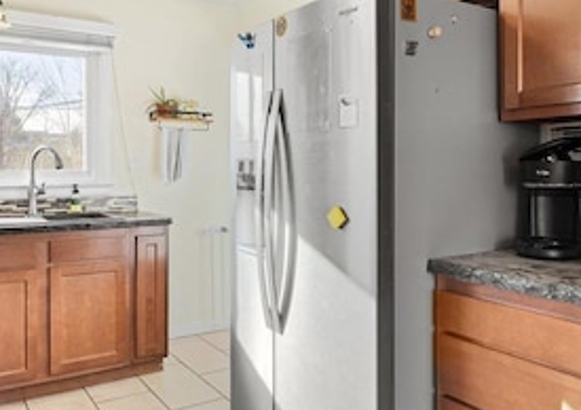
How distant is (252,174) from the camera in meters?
2.14

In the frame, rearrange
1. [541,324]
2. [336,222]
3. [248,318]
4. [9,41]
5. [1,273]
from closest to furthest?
1. [541,324]
2. [336,222]
3. [248,318]
4. [1,273]
5. [9,41]

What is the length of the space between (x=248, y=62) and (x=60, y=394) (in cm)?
204

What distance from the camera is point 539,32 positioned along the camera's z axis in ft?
5.83

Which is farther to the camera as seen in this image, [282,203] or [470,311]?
[282,203]

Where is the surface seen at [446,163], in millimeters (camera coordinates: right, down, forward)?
(488, -131, 1763)

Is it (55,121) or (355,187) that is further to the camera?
(55,121)

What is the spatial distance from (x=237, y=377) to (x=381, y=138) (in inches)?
47.9

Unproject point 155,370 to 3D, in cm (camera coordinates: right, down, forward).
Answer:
(-81, 98, 321)

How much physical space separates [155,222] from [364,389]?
185 cm

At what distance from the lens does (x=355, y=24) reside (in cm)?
166

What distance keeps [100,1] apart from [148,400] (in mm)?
2502

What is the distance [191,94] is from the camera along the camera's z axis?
3.91 metres

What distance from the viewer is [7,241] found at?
2687 mm

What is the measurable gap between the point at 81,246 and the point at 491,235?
2076 mm

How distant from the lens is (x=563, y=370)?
1.42 m

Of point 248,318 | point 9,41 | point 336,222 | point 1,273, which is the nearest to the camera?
point 336,222

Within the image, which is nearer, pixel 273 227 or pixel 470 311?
pixel 470 311

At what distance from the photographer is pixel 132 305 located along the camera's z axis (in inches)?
122

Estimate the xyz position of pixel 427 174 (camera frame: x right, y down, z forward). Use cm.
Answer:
(42, -10, 172)

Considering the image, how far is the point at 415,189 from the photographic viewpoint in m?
1.69

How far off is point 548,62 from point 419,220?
644mm

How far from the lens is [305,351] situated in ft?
6.22
